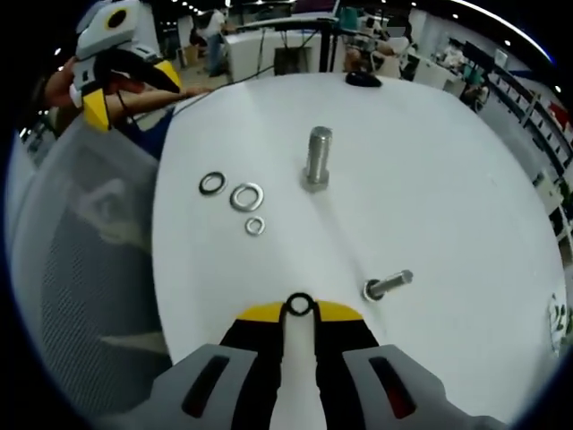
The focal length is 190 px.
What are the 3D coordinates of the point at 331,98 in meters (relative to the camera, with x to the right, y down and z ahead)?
(0.077, -0.241, 0.320)

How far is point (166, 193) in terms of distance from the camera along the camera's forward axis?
0.200m

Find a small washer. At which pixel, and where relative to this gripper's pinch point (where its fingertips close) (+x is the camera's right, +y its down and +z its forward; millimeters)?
[301,304], offset (2, 6, 13)

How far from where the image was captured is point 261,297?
0.144m

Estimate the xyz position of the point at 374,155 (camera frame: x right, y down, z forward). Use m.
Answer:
(0.110, -0.085, 0.230)

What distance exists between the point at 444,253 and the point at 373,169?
0.133m

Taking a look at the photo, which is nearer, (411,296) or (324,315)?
(324,315)

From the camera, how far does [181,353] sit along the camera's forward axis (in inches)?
4.47

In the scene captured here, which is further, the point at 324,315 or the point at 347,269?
the point at 347,269

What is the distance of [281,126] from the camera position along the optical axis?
260 millimetres

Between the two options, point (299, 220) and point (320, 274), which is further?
point (299, 220)

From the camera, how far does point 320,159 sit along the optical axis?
0.166 metres

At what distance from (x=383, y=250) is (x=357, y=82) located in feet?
1.404

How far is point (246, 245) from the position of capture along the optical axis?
167 millimetres

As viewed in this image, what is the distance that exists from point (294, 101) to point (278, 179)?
0.203 meters

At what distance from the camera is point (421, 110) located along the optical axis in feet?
1.111

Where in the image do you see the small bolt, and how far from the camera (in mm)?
(388, 285), 110 mm

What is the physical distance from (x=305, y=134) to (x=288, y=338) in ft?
0.806

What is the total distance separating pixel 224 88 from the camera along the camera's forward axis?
0.365 metres
